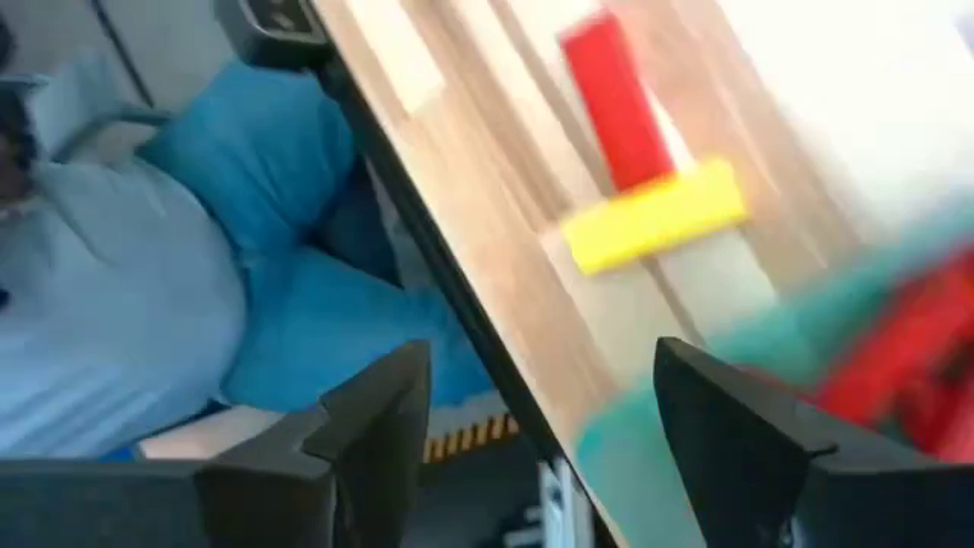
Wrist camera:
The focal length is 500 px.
**Please check if the yellow block seen at 674,210's width goes beyond 0.043 metres.**
No

